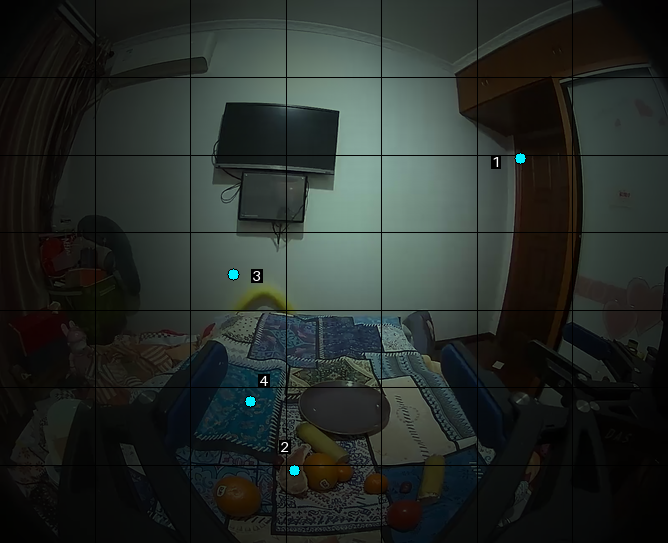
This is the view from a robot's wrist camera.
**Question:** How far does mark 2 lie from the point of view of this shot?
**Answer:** About 29.6 centimeters from the camera.

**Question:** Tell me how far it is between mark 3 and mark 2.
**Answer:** The distance is about 135.9 centimeters.

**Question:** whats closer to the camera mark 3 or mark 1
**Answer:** Should be mark 3.

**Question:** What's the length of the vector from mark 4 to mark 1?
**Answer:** I get 261.3 centimeters.

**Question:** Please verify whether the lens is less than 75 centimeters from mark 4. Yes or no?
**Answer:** yes

